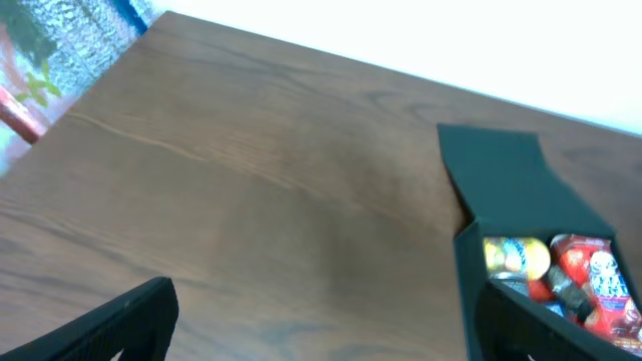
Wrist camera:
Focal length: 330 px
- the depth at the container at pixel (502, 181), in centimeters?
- Around 53.6 centimeters.
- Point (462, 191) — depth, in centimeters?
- Depth: 49.6 centimeters.
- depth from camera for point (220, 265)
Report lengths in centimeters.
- Somewhere near 47.0 centimeters.
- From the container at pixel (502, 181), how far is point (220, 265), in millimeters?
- Roughly 466 millimeters.
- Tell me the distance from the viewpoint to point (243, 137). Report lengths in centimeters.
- Estimated at 58.8 centimeters.
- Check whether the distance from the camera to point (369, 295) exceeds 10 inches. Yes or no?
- yes
